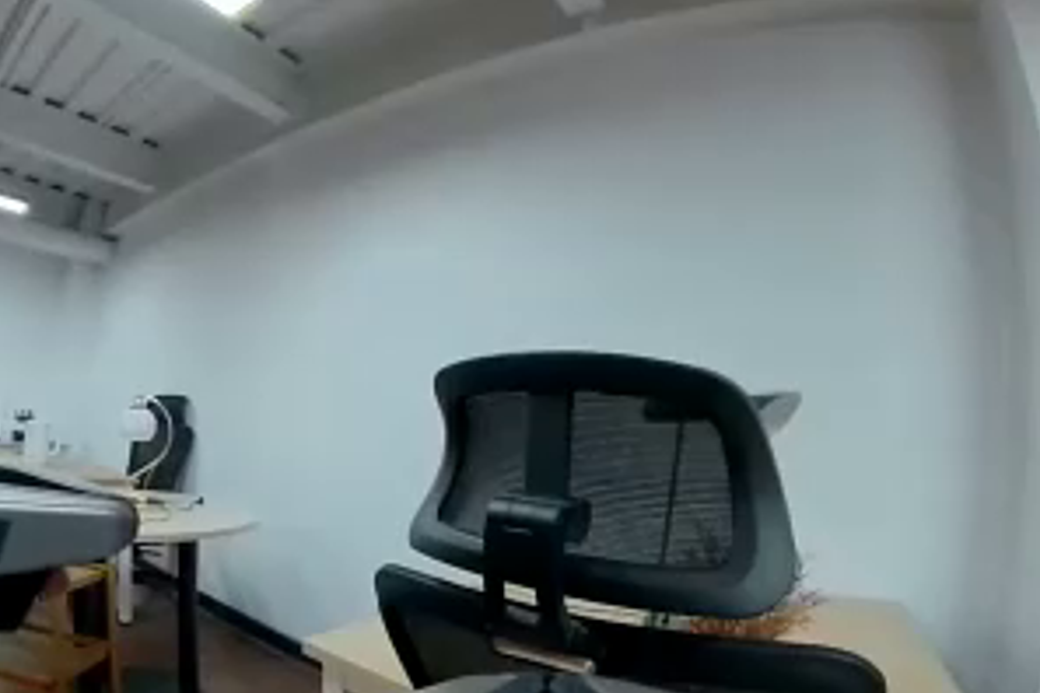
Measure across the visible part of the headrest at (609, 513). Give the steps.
Physical size: about 16.9 cm
Opposite edges: (595, 601), (635, 359)
Size in the image = sqrt((635 - 595)^2 + (601 - 359)^2) = 245 px
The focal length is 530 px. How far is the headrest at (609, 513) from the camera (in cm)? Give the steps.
Distance = focal length * physical size / size in the image = 530 * 16.9 / 245 = 36.6 cm
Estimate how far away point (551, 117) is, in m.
1.73
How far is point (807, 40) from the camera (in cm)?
136.0
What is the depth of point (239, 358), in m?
2.39
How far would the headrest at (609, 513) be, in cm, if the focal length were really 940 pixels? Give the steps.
Distance = focal length * physical size / size in the image = 940 * 16.9 / 245 = 64.8 cm
